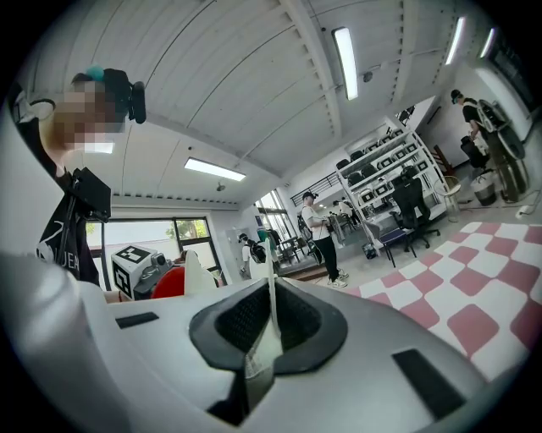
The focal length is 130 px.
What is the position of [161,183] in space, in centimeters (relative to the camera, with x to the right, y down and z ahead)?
(-229.9, -65.4, 210.6)

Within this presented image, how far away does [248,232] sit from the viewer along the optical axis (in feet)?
12.900

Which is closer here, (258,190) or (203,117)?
(203,117)

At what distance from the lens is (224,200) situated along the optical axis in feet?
13.345

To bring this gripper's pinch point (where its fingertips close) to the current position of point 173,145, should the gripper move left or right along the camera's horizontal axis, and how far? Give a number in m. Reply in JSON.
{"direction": "left", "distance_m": 1.549}

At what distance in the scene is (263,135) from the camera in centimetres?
222.4

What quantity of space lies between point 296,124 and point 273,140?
569 mm

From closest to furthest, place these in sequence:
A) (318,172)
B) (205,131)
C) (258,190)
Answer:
(205,131) < (258,190) < (318,172)

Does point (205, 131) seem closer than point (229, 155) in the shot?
Yes

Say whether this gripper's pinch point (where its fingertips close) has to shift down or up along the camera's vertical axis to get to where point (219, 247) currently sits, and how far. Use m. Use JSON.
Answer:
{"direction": "down", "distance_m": 0.831}

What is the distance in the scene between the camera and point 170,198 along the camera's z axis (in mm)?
2658

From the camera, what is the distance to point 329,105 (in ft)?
6.064

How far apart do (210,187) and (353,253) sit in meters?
4.065

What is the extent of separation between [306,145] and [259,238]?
10.765 feet

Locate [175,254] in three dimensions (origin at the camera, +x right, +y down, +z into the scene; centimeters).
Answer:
(-239.0, 97.3, 263.5)

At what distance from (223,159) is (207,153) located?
1.188 ft

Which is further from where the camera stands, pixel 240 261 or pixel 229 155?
pixel 240 261

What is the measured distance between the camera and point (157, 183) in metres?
2.035

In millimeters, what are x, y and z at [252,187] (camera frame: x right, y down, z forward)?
(-640, -906, 4004)

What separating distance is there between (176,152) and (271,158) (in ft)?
6.747

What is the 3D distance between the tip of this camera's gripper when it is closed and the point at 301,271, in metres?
3.451

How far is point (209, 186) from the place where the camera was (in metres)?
3.011

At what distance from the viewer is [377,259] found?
1.981 metres

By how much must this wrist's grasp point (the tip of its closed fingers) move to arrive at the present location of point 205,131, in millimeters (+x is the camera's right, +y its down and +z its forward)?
(-1033, -1354, 1524)

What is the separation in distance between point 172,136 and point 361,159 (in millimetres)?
3292

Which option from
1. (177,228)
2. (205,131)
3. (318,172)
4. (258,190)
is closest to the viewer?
(205,131)

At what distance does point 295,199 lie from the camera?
5.422 m
